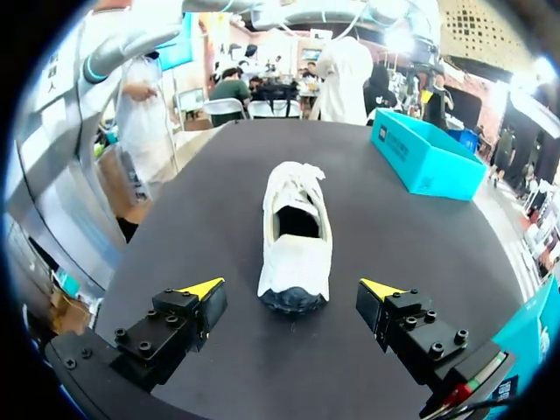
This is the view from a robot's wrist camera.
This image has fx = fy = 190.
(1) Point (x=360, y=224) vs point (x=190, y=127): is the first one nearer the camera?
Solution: yes
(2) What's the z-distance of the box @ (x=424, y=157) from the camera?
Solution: approximately 34cm
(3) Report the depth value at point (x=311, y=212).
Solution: approximately 22cm
